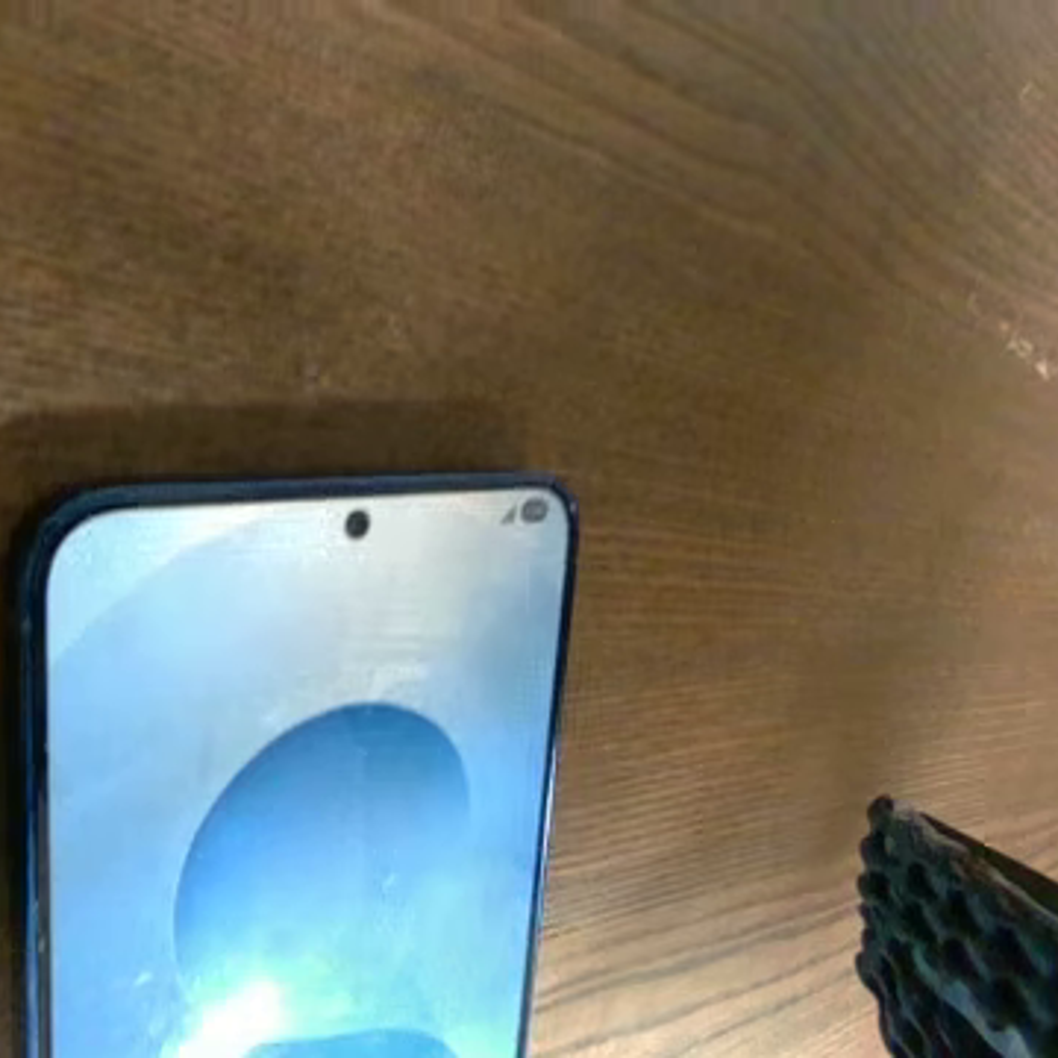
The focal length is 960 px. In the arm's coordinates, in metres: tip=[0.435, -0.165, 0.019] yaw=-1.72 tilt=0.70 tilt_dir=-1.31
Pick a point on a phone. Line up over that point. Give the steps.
Phone: pixel (292, 633)
Going straight down, the gripper lands at: (296, 783)
Gap right in the picture ≈ -0.001 m
Gap up in the picture ≈ 0.019 m
Picture right, in the arm's axes = (cos(yaw), sin(yaw)) = (cos(-1.72), sin(-1.72)) = (-0.149, -0.989)
Picture up, in the arm's axes = (-sin(yaw), cos(yaw)) = (0.989, -0.149)
Move = gap right × picture right + gap up × picture up = -0.001 × (-0.149, -0.989) + 0.019 × (0.989, -0.149) = (0.019, -0.002) m
Goal = tip + move = (0.435, -0.165) + (0.019, -0.002) = (0.454, -0.167) m
Distance to move = √(0.019² + (-0.002)²) = 0.019 m
Already lined up (within 0.02 m)? 0.019 < 0.02, so yes
